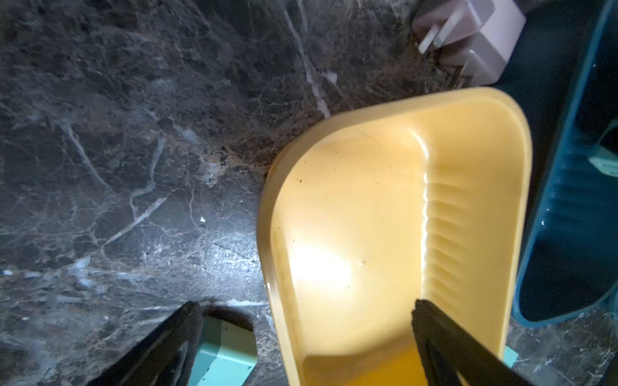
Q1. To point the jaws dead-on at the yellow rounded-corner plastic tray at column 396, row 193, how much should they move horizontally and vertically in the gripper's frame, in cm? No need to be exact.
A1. 8 centimeters right; 0 centimeters up

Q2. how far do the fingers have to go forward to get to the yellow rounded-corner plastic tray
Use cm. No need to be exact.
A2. 10 centimeters

